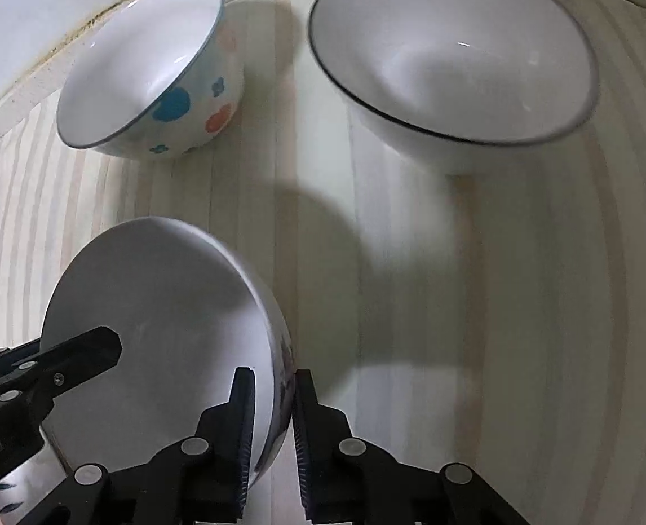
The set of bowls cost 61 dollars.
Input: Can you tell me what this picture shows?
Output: Black gripper jaws hold a tilted bowl by its edge above a striped surface, with two other pale bowls nearby.
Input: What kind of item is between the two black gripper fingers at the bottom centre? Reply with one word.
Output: Bowl
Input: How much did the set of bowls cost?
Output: The set of bowls cost 61 dollars.
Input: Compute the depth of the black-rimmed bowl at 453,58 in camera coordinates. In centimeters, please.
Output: 16.2 centimetres
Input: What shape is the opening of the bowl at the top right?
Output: Round
